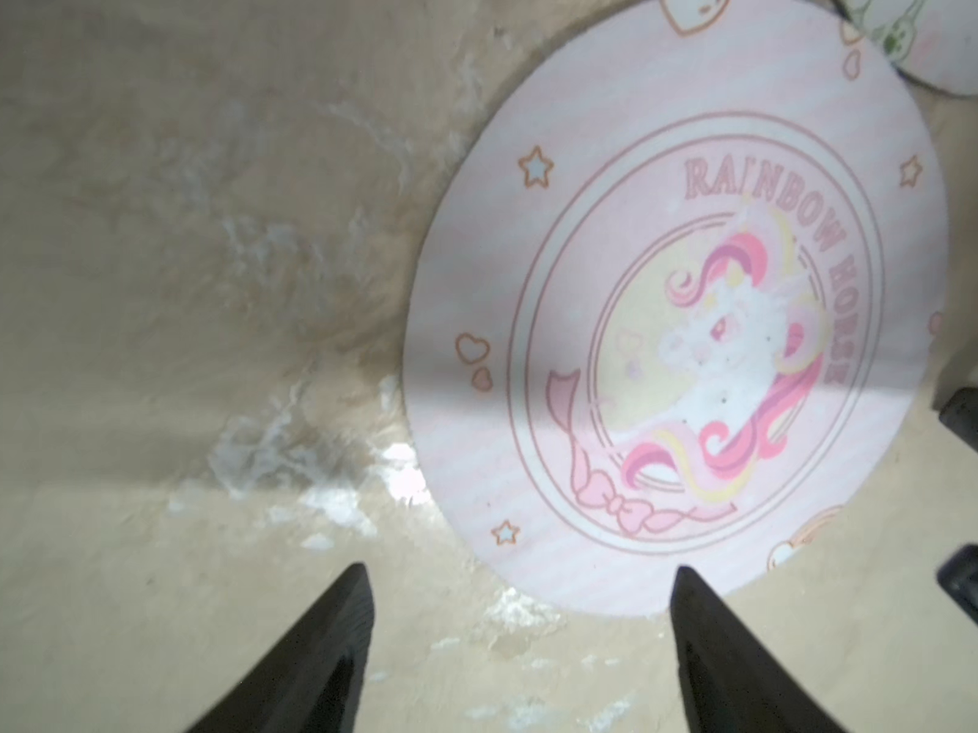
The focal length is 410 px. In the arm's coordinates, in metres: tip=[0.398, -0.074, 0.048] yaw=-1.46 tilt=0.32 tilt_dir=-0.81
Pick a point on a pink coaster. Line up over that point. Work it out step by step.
Pink coaster: pixel (679, 291)
Where the gripper would land: (514, 511)
Offset right in the image ≈ 0.046 m
Offset up in the image ≈ 0.059 m
Image right, in the arm's axes = (cos(yaw), sin(yaw)) = (cos(-1.46), sin(-1.46)) = (0.111, -0.994)
Image up, in the arm's axes = (-sin(yaw), cos(yaw)) = (0.994, 0.111)
Move = offset right × image right + offset up × image up = 0.046 × (0.111, -0.994) + 0.059 × (0.994, 0.111) = (0.064, -0.039) m
Target = tip + move = (0.398, -0.074) + (0.064, -0.039) = (0.462, -0.113) m
Length of the move = √(0.064² + (-0.039)²) = 0.075 m
Lined up already (within 0.02 m)? 0.075 ≥ 0.02, so no
